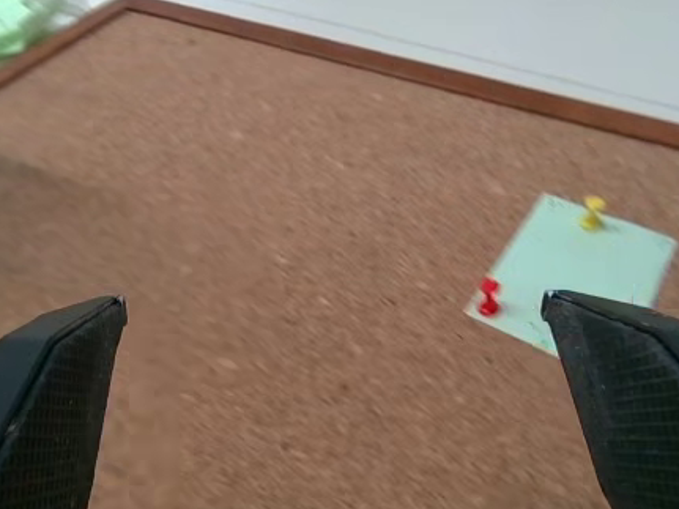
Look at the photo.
How far from the surface at (470, 46) is the pushpins at (489, 297) (metres)?
0.212

Please tell me the depth of the pushpins at (489, 297) as seen from the camera. I need it in metres.
0.212

Of the surface at (388, 235) and the surface at (470, 46), which lies nearer to the camera?
surface at (388, 235)

the surface at (388, 147) further from lens than the surface at (415, 24)
(Y/N)
N

the depth at the surface at (637, 445) (metres)?
0.083

distance camera the surface at (411, 427)
I need it in metres.
0.186

